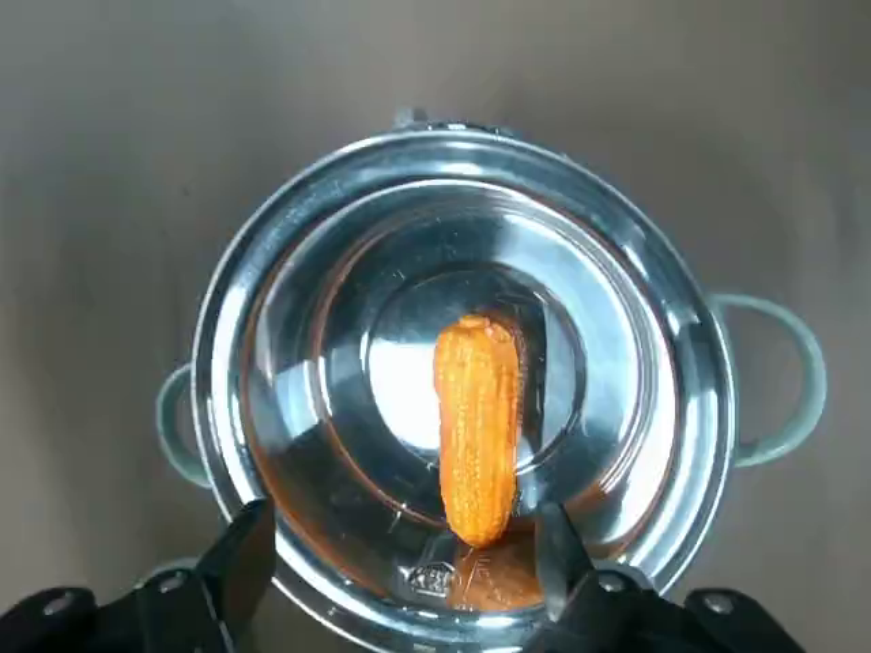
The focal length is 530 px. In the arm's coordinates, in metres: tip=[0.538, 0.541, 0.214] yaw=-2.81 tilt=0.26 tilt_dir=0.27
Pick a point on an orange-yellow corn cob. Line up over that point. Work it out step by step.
Orange-yellow corn cob: pixel (479, 429)
Going straight down, the gripper lands at: (481, 411)
Offset right in the picture: about -0.001 m
Offset up in the picture: about -0.010 m
Picture right, in the arm's axes = (cos(yaw), sin(yaw)) = (cos(-2.81), sin(-2.81)) = (-0.946, -0.326)
Picture up, in the arm's axes = (-sin(yaw), cos(yaw)) = (0.326, -0.946)
Move = offset right * picture right + offset up * picture up = -0.001 * (-0.946, -0.326) + (-0.010) * (0.326, -0.946) = (-0.002, 0.010) m
Target = tip + move = (0.538, 0.541) + (-0.002, 0.010) = (0.536, 0.551) m
Distance to move = sqrt((-0.002)^2 + 0.010^2) = 0.010 m
Lined up already (within 0.02 m)? 0.010 < 0.02, so yes
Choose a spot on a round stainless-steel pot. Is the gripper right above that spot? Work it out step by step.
Round stainless-steel pot: pixel (218, 357)
Going straight down, the gripper lands at: (481, 411)
Offset right in the picture: about -0.121 m
Offset up in the picture: about 0.031 m
Picture right, in the arm's axes = (cos(yaw), sin(yaw)) = (cos(-2.81), sin(-2.81)) = (-0.946, -0.326)
Picture up, in the arm's axes = (-sin(yaw), cos(yaw)) = (0.326, -0.946)
Move = offset right * picture right + offset up * picture up = -0.121 * (-0.946, -0.326) + 0.031 * (0.326, -0.946) = (0.125, 0.010) m
Target = tip + move = (0.538, 0.541) + (0.125, 0.010) = (0.663, 0.551) m
Distance to move = sqrt(0.125^2 + 0.010^2) = 0.125 m
Lined up (within 0.02 m)? 0.125 >= 0.02, so no
